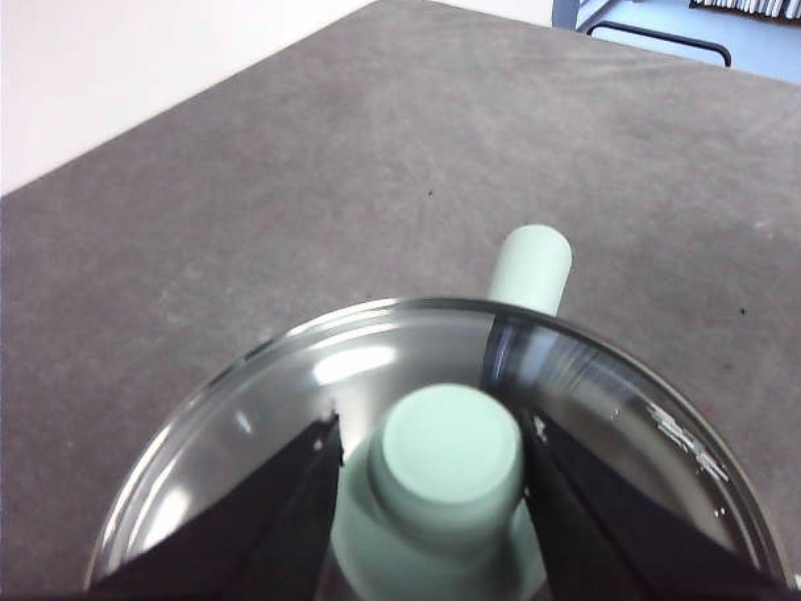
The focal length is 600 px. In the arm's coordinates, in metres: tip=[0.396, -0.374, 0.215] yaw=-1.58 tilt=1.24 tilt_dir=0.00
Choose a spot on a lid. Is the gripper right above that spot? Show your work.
Lid: pixel (349, 363)
Where the gripper would land: (436, 429)
Gap right in the image: about -0.029 m
Gap up in the image: about 0.055 m
Image right, in the arm's axes = (cos(yaw), sin(yaw)) = (cos(-1.58), sin(-1.58)) = (-0.009, -1.000)
Image up, in the arm's axes = (-sin(yaw), cos(yaw)) = (1.000, -0.009)
Move = gap right * image right + gap up * image up = -0.029 * (-0.009, -1.000) + 0.055 * (1.000, -0.009) = (0.055, 0.029) m
Target = tip + move = (0.396, -0.374) + (0.055, 0.029) = (0.451, -0.345) m
Length of the move = sqrt(0.055^2 + 0.029^2) = 0.062 m
Lined up (within 0.02 m)? 0.062 >= 0.02, so no
